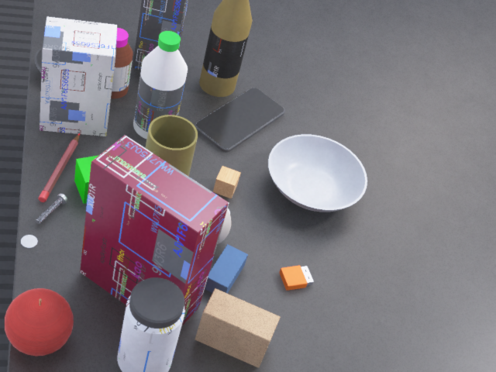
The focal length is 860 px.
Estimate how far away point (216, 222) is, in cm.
96.6
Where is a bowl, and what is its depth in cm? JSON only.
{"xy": [317, 173], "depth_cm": 132.2}
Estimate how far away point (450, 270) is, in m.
1.251
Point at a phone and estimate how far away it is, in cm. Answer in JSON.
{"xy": [239, 119], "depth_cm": 136.1}
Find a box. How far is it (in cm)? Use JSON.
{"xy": [148, 225], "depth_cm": 97.1}
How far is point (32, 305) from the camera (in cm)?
98.6
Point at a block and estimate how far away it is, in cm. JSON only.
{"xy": [226, 182], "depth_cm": 123.7}
